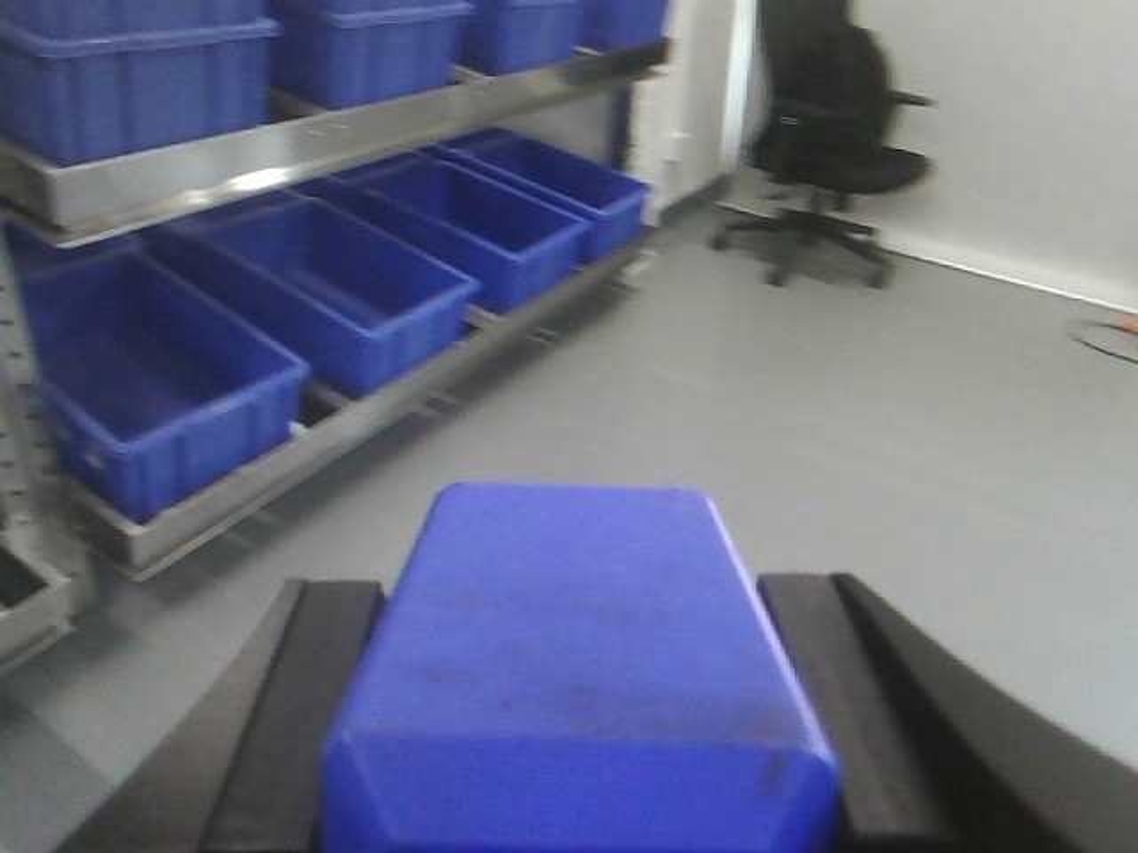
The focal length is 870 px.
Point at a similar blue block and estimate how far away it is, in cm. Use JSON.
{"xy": [575, 685], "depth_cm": 8.1}
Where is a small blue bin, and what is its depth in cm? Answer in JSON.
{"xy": [104, 96], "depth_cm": 104.9}
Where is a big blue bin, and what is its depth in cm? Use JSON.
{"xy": [555, 167], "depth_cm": 259.4}
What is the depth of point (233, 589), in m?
1.51
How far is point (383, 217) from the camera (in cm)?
206.6
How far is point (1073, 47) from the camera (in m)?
2.80
